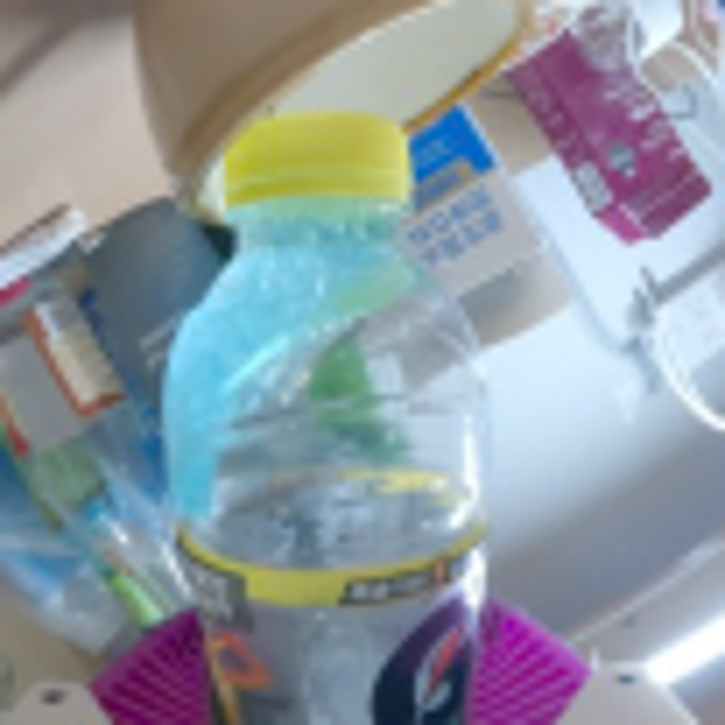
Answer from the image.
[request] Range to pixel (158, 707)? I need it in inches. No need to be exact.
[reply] Roughly 3 in from the viewpoint.
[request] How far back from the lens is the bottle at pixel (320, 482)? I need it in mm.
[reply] About 88 mm from the camera.
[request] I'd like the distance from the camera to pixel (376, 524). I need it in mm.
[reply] Roughly 88 mm.
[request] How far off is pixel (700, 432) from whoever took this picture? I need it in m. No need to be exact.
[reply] About 0.62 m from the camera.
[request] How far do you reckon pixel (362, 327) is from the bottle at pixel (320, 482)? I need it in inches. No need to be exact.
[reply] They're about 1 in apart.
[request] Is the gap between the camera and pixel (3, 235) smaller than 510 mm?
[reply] Yes
